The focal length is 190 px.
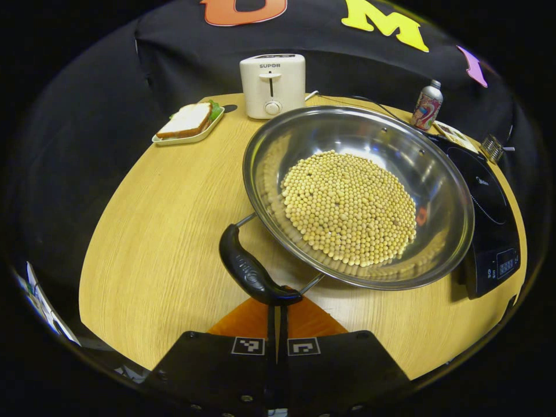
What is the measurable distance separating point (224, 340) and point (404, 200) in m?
0.262

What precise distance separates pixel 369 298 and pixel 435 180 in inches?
7.93

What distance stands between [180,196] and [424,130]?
578 mm

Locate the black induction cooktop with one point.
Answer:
(486, 202)

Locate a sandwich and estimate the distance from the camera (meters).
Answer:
[190, 120], 0.292 meters

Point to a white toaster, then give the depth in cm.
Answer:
(272, 85), 25.5 cm

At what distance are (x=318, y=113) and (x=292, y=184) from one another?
13.1 cm

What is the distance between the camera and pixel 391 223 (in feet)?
0.651

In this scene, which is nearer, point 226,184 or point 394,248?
point 394,248

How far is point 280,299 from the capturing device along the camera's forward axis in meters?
0.108

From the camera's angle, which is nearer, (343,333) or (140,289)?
(343,333)

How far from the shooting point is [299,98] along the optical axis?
0.282m

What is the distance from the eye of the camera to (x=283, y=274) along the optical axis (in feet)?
0.578

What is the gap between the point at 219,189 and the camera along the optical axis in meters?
0.236

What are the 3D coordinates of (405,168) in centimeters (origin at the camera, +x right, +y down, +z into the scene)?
(19.2, -6.9, 22.6)

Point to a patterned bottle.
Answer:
(426, 107)

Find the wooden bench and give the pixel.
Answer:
[162, 231]

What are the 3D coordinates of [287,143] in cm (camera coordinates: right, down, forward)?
(1.2, -9.9, 23.5)

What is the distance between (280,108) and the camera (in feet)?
0.962

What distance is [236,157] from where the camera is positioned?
0.891 ft

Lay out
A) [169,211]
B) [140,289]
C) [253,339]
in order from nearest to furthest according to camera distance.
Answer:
[253,339] < [140,289] < [169,211]

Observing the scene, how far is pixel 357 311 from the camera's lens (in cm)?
14.7

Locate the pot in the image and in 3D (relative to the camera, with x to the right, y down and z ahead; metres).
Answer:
(438, 173), at (0.226, -0.058, 0.185)
